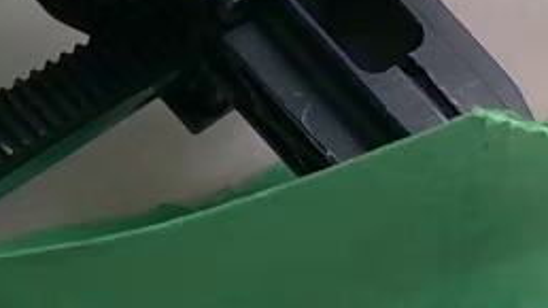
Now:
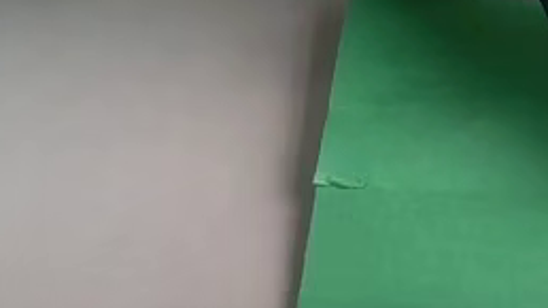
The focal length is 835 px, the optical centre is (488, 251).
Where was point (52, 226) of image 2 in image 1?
out of view
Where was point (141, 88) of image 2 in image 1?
out of view
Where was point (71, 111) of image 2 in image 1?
out of view
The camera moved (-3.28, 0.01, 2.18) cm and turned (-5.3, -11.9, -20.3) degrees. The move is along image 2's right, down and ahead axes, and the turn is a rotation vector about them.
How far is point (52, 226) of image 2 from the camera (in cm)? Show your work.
Same point in image 1: out of view, so can't triangulate
Estimated depth ≈ 12.2 cm
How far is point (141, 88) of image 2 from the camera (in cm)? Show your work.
Same point in image 1: out of view, so can't triangulate
Estimated depth ≈ 13.6 cm
